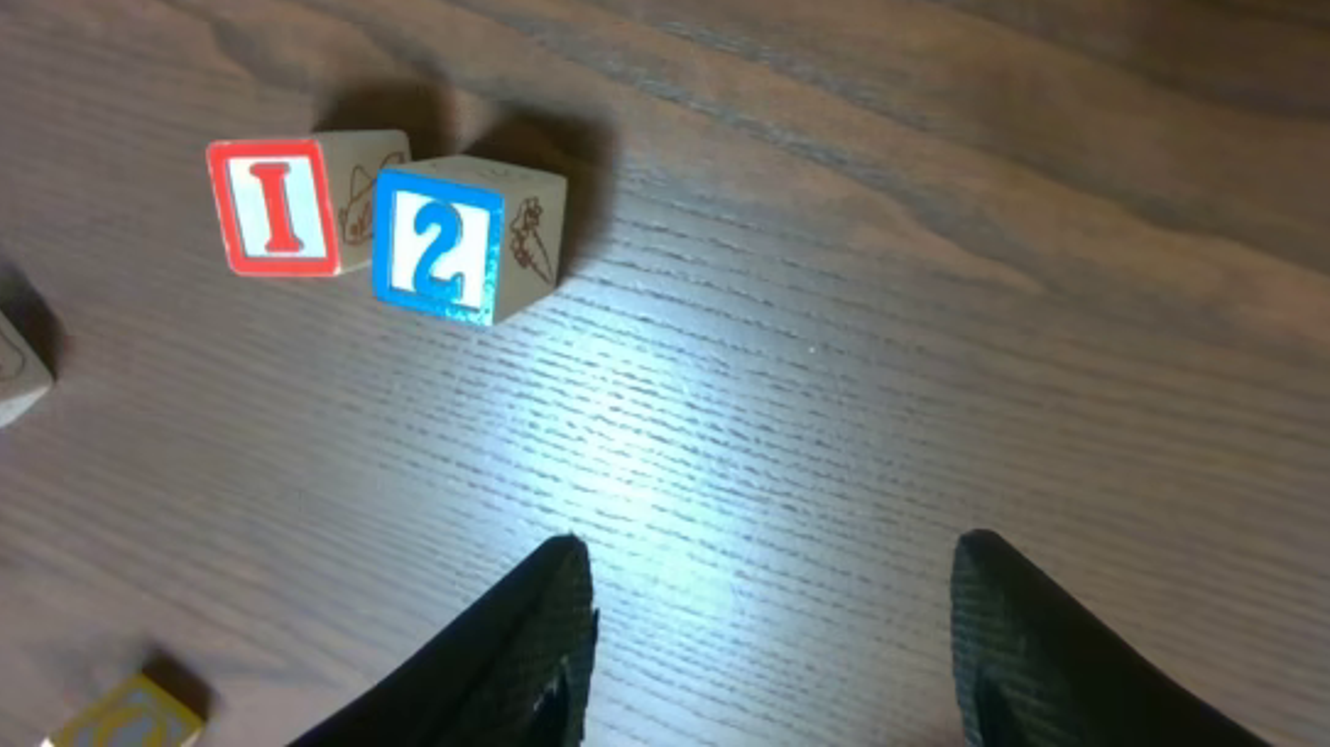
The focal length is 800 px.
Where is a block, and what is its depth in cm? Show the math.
Pixel: (292, 184)
Edges: (308, 138), (315, 275)
Span in the image = sqrt((315 - 308)^2 + (275 - 138)^2) = 137 px
True span: about 3.0 cm
Distance from the camera = focal length * true span / span in the image = 800 * 3.0 / 137 = 17.5 cm
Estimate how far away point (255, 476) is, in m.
0.23
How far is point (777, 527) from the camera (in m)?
0.20
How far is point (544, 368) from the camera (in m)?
0.20
